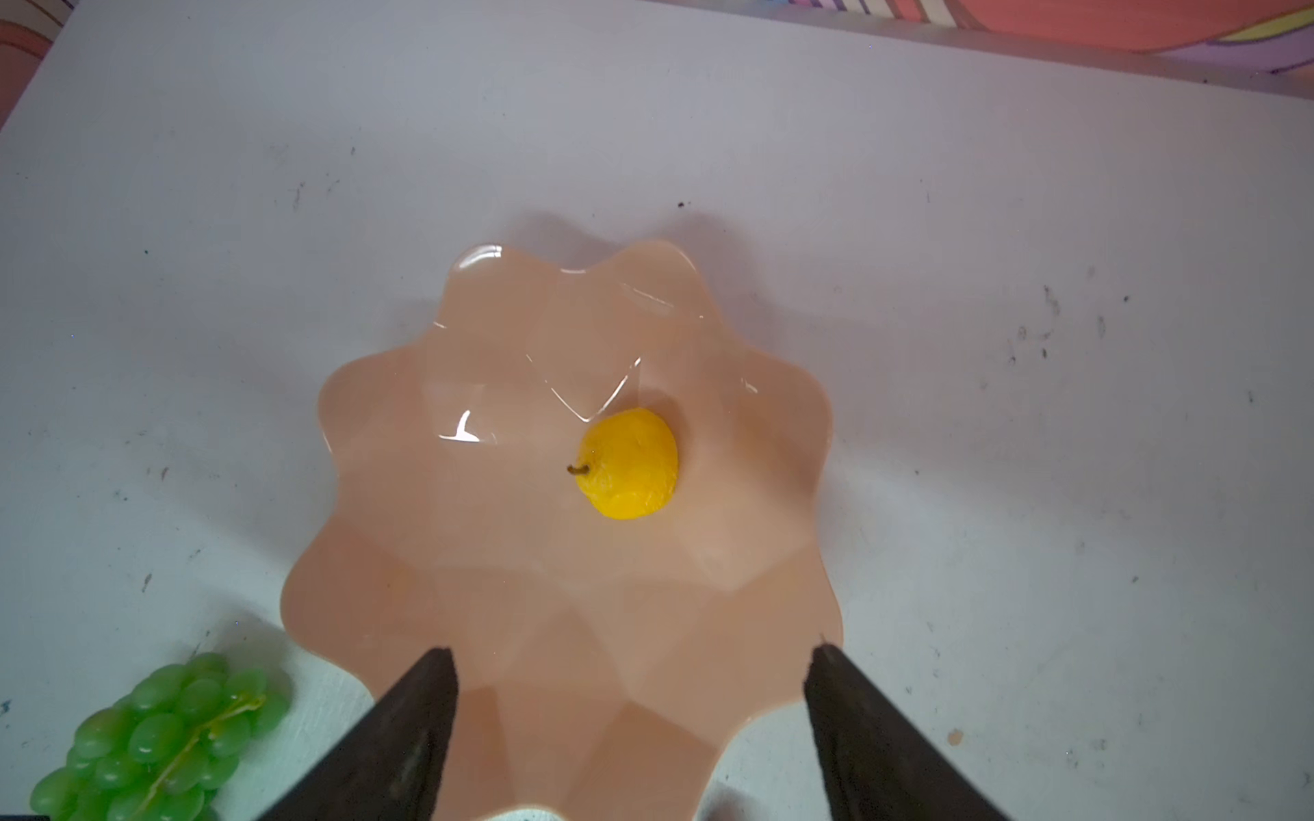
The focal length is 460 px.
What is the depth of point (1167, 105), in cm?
27.6
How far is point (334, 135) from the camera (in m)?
0.346
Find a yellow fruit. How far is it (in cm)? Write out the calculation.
Location: (627, 466)
Edge pixels: (584, 494), (673, 436)
Span in the image = sqrt((673 - 584)^2 + (494 - 436)^2) = 106 px
True span ≈ 5.1 cm
Depth = focal length * true span / span in the image = 460 * 5.1 / 106 = 22.1 cm
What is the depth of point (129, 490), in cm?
30.4
